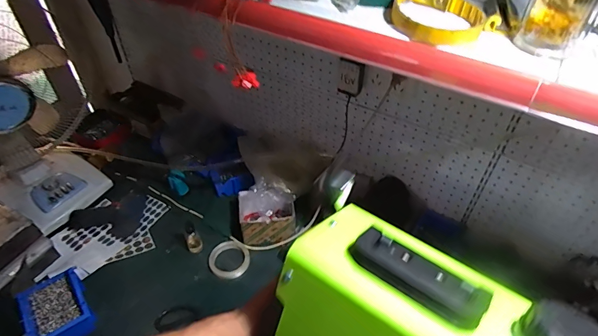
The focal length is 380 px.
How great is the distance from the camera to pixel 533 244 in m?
0.87

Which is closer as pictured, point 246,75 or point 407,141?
point 246,75

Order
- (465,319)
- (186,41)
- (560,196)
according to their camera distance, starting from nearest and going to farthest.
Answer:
(465,319), (560,196), (186,41)

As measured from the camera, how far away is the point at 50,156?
1.05m

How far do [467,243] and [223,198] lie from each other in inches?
25.61

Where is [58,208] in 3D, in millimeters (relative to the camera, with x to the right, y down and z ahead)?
(-624, 105, 987)

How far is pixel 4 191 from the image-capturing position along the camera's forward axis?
1027 mm

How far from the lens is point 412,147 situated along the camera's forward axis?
2.950ft

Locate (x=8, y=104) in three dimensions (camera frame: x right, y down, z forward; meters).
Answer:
(-0.567, -0.124, 0.742)

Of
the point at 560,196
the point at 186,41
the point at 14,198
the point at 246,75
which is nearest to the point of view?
the point at 246,75

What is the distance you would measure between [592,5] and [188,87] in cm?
145.1

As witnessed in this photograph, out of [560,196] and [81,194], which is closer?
[560,196]

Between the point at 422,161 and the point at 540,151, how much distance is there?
0.798 feet

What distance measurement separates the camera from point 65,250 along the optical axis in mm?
952

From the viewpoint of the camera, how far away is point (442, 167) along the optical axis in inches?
35.26

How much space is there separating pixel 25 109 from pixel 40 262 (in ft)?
1.19

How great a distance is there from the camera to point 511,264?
0.91m

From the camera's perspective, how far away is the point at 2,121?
75.9cm

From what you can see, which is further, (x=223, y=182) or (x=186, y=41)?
(x=186, y=41)

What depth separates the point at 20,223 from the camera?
868 mm

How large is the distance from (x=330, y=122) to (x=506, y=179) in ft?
1.42

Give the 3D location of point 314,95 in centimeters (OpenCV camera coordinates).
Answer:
(4.1, -18.5, 97.4)

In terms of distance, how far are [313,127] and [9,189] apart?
0.83m
